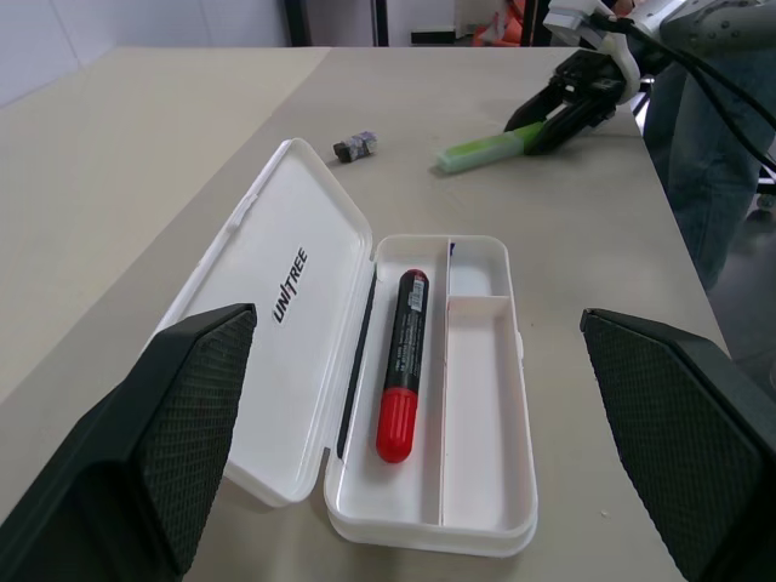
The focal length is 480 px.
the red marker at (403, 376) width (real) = 1.6cm
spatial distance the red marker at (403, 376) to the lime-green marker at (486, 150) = 26.1cm
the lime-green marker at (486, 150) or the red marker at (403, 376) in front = The red marker
